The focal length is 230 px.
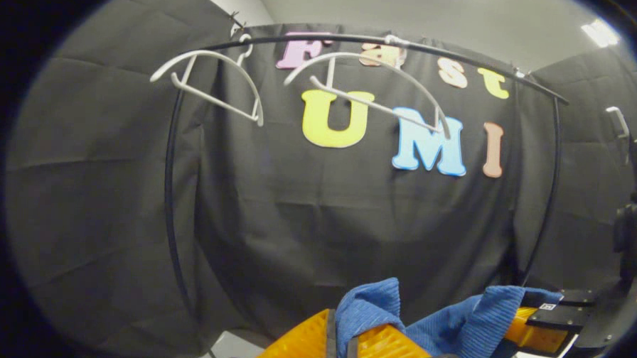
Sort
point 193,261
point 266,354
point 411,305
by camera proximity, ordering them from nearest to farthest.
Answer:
1. point 266,354
2. point 411,305
3. point 193,261

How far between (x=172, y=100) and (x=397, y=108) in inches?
39.72

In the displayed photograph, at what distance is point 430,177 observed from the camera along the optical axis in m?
0.814

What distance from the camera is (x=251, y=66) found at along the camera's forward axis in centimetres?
102.4

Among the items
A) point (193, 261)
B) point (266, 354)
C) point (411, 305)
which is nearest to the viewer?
point (266, 354)

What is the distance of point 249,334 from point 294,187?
0.879 meters

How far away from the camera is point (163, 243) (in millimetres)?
783

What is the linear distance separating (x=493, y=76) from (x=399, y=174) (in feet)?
2.750

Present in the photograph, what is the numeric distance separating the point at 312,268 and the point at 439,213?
1.812 ft

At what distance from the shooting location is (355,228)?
811 mm

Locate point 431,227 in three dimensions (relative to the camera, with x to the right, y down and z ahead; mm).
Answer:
(432, 208, 776)

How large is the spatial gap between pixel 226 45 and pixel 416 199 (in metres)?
0.830

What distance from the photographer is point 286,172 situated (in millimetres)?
895

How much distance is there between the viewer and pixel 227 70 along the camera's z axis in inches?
39.58

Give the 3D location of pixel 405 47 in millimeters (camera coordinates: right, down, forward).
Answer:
(160, -294, 346)

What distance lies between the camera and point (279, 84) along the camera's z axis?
100.0 cm

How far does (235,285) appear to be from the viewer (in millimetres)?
866

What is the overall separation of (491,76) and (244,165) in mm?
1309

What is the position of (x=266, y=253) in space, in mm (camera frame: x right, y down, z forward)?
(-211, 333, 848)

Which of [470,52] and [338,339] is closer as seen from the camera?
[338,339]

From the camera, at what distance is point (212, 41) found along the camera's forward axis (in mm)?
943

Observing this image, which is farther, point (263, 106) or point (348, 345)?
point (263, 106)

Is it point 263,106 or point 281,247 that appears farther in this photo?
point 263,106
